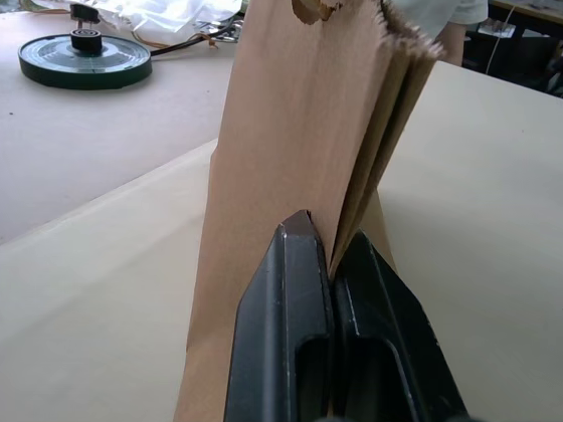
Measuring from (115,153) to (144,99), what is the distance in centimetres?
10.1

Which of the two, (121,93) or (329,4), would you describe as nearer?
(329,4)

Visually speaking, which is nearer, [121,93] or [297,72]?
[297,72]

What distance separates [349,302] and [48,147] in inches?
10.79

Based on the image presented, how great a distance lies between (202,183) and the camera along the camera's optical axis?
0.26 meters

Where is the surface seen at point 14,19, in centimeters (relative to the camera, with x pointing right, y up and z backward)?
(-33.2, 23.9, -48.8)

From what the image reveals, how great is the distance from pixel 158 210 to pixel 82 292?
6.7 cm

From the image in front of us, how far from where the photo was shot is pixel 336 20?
0.294ft

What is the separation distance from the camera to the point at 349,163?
0.221 feet

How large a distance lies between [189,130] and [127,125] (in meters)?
0.05

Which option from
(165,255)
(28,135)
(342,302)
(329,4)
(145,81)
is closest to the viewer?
(342,302)

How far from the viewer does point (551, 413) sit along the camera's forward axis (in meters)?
0.18

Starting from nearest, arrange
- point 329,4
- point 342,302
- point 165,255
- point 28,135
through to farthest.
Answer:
point 342,302
point 329,4
point 165,255
point 28,135

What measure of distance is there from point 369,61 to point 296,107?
0.05 m

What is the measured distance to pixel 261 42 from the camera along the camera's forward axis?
15.1 cm

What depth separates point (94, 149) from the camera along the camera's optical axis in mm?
275

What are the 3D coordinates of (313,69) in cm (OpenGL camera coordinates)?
(0.8, 3.6, -10.3)

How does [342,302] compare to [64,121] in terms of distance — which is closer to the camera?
[342,302]

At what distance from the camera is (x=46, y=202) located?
0.23 m

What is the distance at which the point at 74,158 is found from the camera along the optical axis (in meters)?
0.27

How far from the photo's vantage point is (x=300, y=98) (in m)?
0.11

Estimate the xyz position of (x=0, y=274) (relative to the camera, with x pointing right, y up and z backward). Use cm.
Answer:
(-13.0, -3.0, -18.4)

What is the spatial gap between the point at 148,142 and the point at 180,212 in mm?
85
